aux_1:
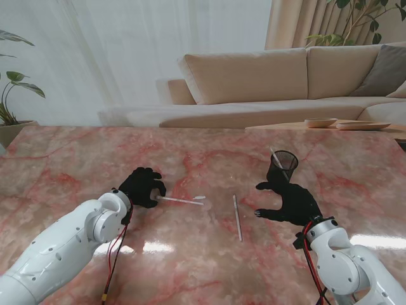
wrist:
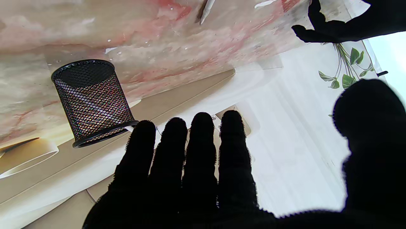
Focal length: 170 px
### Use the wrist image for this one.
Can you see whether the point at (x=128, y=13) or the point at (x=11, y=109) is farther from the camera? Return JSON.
{"value": "point at (x=11, y=109)"}

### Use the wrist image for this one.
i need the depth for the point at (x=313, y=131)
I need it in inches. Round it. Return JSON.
{"value_in": 28}

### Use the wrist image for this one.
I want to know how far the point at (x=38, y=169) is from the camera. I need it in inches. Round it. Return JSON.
{"value_in": 16}

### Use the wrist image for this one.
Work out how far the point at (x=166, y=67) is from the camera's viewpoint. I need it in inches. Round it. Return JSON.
{"value_in": 14}

